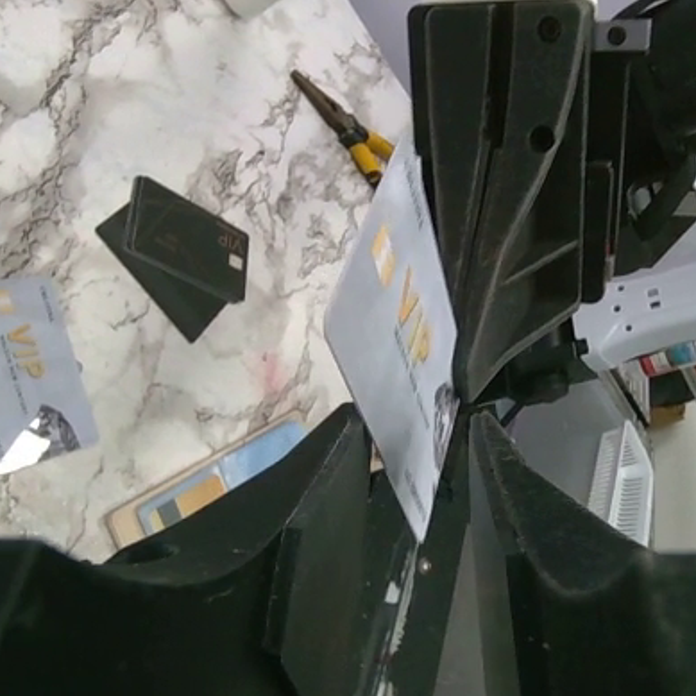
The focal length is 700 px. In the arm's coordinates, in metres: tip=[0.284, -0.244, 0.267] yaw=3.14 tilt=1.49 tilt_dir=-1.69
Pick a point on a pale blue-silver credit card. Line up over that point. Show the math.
Pale blue-silver credit card: pixel (6, 331)
Where the gripper would land: (399, 433)
Gap right in the picture ≈ 0.002 m
Gap up in the picture ≈ 0.117 m
Picture right, in the arm's axes = (cos(yaw), sin(yaw)) = (cos(3.14), sin(3.14)) = (-1.000, 0.002)
Picture up, in the arm's axes = (-sin(yaw), cos(yaw)) = (-0.002, -1.000)
Move = gap right × picture right + gap up × picture up = 0.002 × (-1.000, 0.002) + 0.117 × (-0.002, -1.000) = (-0.002, -0.117) m
Goal = tip + move = (0.284, -0.244) + (-0.002, -0.117) = (0.282, -0.361) m
Length of the move = √((-0.002)² + (-0.117)²) = 0.117 m
Lined up before moving (within 0.02 m)? 0.117 ≥ 0.02, so no
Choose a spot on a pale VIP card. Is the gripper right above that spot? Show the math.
Pale VIP card: pixel (389, 324)
Where the gripper would land: (399, 433)
Gap right in the picture ≈ -0.018 m
Gap up in the picture ≈ 0.014 m
Picture right, in the arm's axes = (cos(yaw), sin(yaw)) = (cos(3.14), sin(3.14)) = (-1.000, 0.002)
Picture up, in the arm's axes = (-sin(yaw), cos(yaw)) = (-0.002, -1.000)
Move = gap right × picture right + gap up × picture up = -0.018 × (-1.000, 0.002) + 0.014 × (-0.002, -1.000) = (0.018, -0.014) m
Goal = tip + move = (0.284, -0.244) + (0.018, -0.014) = (0.302, -0.258) m
Length of the move = √(0.018² + (-0.014)²) = 0.023 m
Lined up (within 0.02 m)? 0.023 ≥ 0.02, so no
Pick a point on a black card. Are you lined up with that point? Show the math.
Black card: pixel (174, 235)
Where the gripper would land: (399, 433)
Gap right in the picture ≈ 0.071 m (measured parallel to the ground, though from here the point appears left of the landing spot)
Gap up in the picture ≈ 0.223 m
Picture right, in the arm's axes = (cos(yaw), sin(yaw)) = (cos(3.14), sin(3.14)) = (-1.000, 0.002)
Picture up, in the arm's axes = (-sin(yaw), cos(yaw)) = (-0.002, -1.000)
Move = gap right × picture right + gap up × picture up = 0.071 × (-1.000, 0.002) + 0.223 × (-0.002, -1.000) = (-0.071, -0.223) m
Goal = tip + move = (0.284, -0.244) + (-0.071, -0.223) = (0.213, -0.467) m
Length of the move = √((-0.071)² + (-0.223)²) = 0.234 m
Lined up (within 0.02 m)? 0.234 ≥ 0.02, so no
